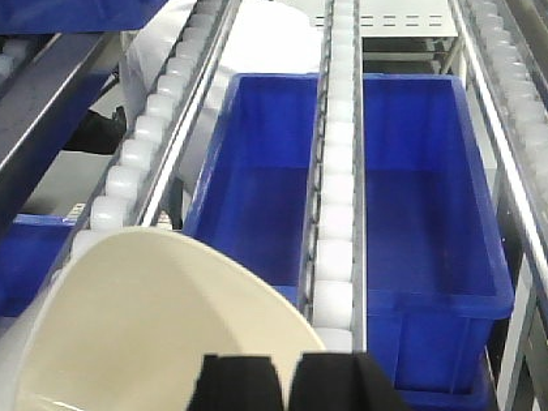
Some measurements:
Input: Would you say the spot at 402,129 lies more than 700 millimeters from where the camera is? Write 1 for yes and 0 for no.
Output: 1
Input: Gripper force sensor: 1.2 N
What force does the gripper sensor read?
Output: 1.2 N
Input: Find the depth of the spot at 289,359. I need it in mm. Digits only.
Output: 252
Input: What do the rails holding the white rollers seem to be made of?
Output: They seem to be made of metal.
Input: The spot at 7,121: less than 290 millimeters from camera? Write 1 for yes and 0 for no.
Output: 0
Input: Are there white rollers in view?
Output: Yes, several rows of them.
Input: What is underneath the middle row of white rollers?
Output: A blue bin.
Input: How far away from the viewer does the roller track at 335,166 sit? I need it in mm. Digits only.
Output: 458
